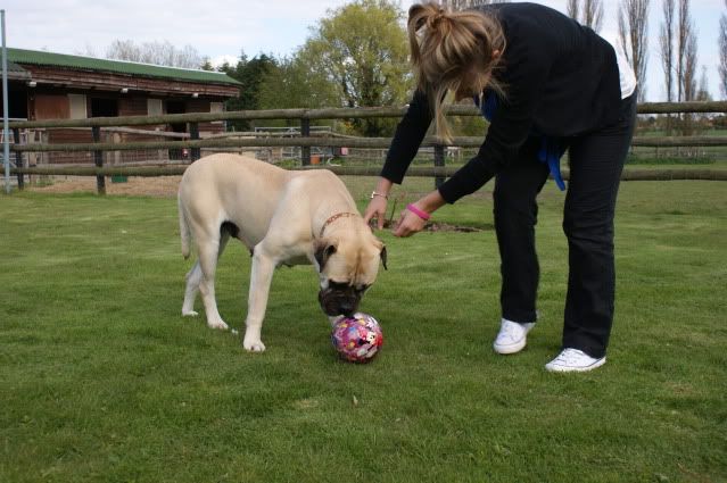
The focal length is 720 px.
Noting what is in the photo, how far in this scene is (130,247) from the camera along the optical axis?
8.51 meters

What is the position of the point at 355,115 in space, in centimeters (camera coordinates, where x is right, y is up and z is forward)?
(-14, 217, 1234)

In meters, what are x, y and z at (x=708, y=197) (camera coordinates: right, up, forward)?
(7.11, 0.92, 14.81)

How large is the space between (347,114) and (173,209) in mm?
3452

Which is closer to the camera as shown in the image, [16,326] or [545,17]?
[545,17]

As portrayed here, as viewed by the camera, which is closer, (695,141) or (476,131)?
(695,141)

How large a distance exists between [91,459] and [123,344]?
1573mm

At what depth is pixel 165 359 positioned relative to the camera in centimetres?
398

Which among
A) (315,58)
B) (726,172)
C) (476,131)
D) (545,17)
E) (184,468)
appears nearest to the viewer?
(184,468)

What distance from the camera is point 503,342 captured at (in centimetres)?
411

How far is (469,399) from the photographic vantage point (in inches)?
131

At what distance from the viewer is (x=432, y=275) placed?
6570 mm

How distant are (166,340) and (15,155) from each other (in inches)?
656

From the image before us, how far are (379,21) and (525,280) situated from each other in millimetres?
47733

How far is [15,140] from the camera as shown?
17.4 m

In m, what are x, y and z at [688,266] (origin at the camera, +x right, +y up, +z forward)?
(3.03, -0.23, 6.69)

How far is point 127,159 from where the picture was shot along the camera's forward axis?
23.6 meters

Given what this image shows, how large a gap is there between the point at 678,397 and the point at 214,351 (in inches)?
97.6

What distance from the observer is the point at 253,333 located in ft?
14.0

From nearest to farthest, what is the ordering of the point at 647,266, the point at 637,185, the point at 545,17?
the point at 545,17 < the point at 647,266 < the point at 637,185

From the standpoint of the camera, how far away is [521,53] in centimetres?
346

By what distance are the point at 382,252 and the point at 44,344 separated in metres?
2.05

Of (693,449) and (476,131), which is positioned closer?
(693,449)
